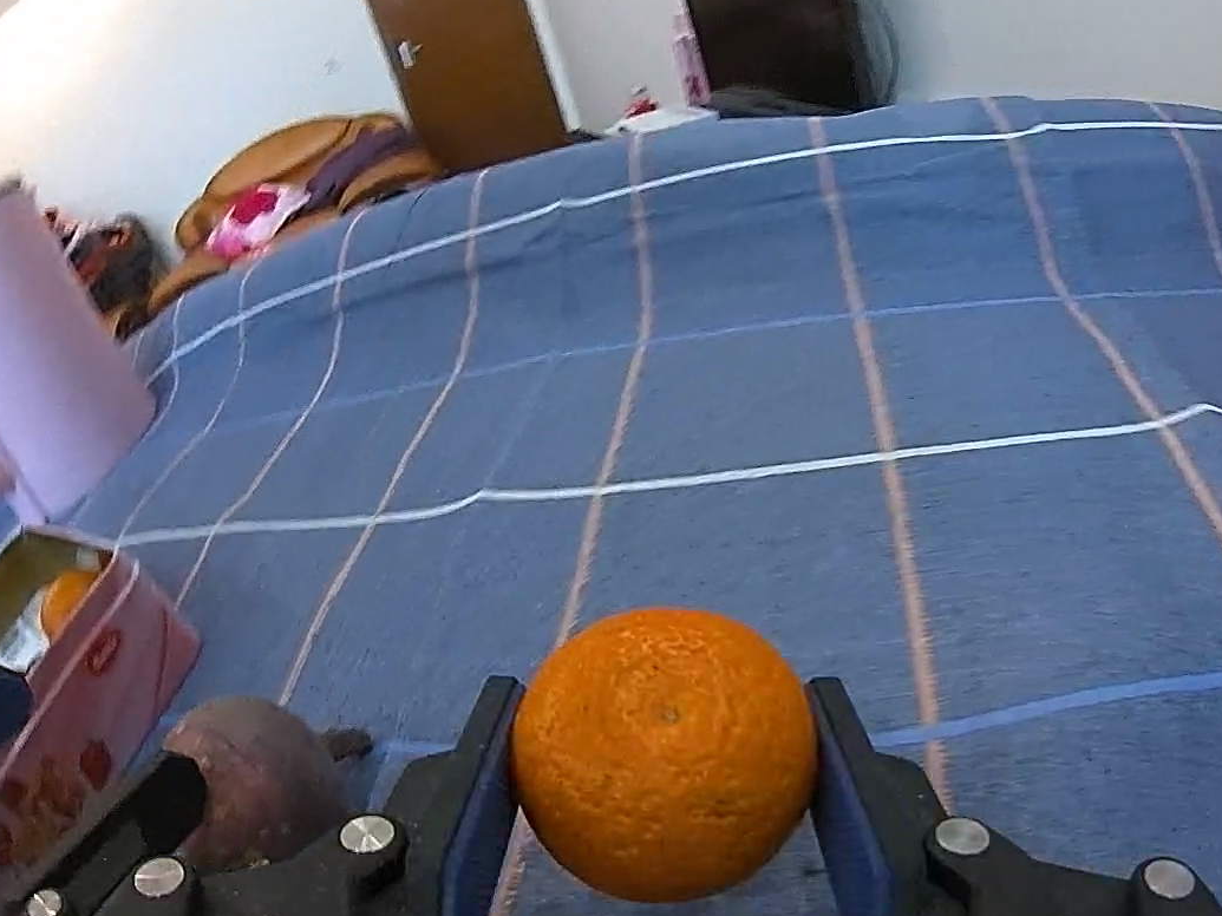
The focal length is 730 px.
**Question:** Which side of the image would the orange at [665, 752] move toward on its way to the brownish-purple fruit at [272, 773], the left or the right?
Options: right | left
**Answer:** left

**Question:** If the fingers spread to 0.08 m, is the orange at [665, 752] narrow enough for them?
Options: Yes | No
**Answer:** Yes

